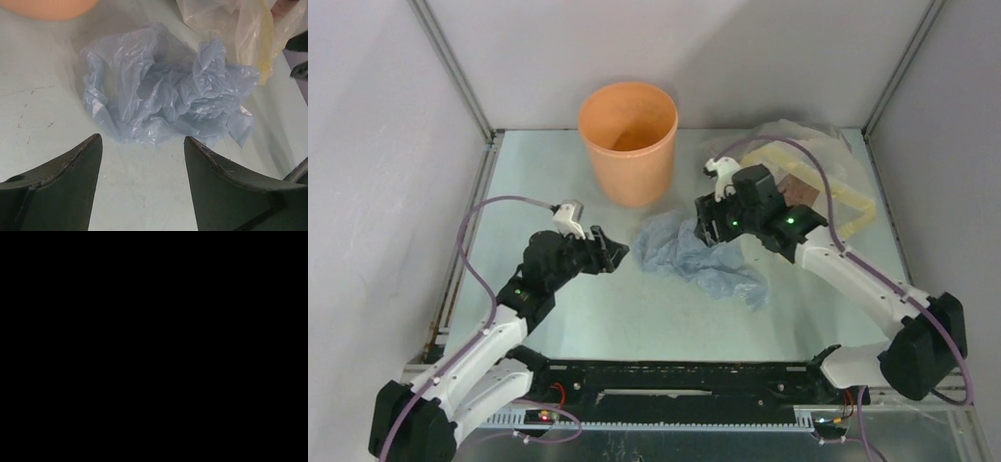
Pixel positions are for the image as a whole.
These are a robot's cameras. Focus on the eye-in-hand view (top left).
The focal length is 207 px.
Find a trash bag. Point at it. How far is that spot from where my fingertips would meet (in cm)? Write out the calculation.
Where the fingertips would meet: at (141, 141), depth ≈ 14.9 cm
Trash bag: at (161, 96), depth ≈ 29.6 cm
Ahead = object depth − fingertip depth = 29.6 − 14.9 = 14.7 cm
Right of the fingertips ≈ 2.6 cm
Down from the fingertips ≈ -4.6 cm
Straight-line distance = √(ahead² + right² + down²) = √(14.7² + 2.6² + (-4.6)²) = 15.6 cm
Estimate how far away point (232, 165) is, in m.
0.091
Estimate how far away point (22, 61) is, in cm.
26.5
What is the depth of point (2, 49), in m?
0.257
